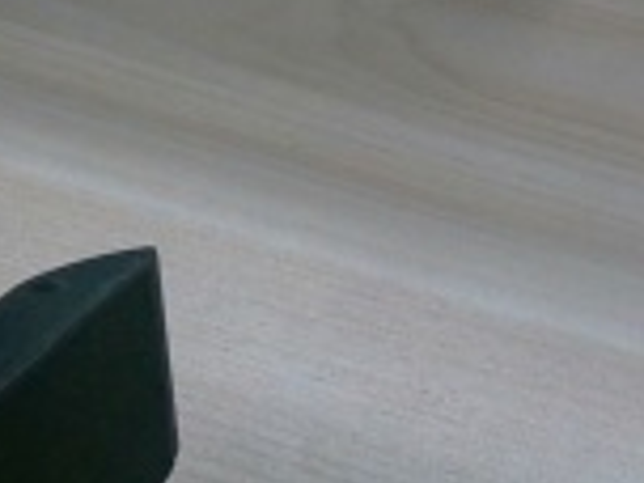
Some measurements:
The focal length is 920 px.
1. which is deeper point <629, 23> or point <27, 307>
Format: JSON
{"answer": "point <629, 23>"}
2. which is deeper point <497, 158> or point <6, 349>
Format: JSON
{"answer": "point <497, 158>"}
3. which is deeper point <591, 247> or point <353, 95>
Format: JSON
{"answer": "point <353, 95>"}
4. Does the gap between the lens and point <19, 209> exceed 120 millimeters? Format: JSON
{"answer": true}
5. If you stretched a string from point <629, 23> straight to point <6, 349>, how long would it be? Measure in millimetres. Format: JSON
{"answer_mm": 235}
